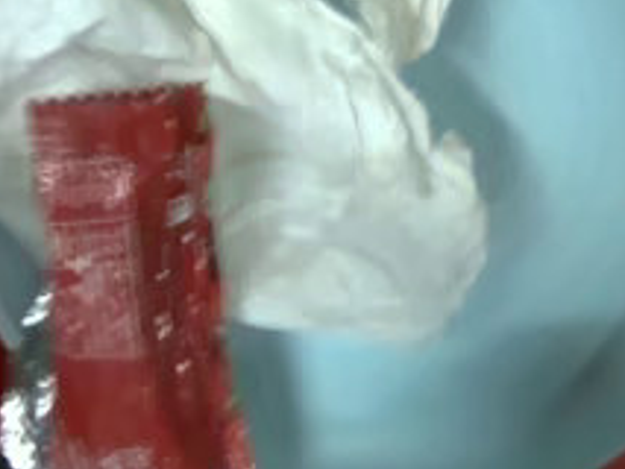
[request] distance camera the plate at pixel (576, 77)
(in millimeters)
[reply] 216 millimeters.
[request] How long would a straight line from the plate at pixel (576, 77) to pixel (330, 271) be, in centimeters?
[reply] 7.6 centimeters.
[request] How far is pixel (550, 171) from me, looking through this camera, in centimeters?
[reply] 22.0 centimeters.
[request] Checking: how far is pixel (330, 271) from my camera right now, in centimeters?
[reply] 19.3 centimeters.
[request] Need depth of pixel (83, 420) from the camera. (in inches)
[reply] 7.3 inches.
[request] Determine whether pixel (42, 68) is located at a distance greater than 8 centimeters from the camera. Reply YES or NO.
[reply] YES.
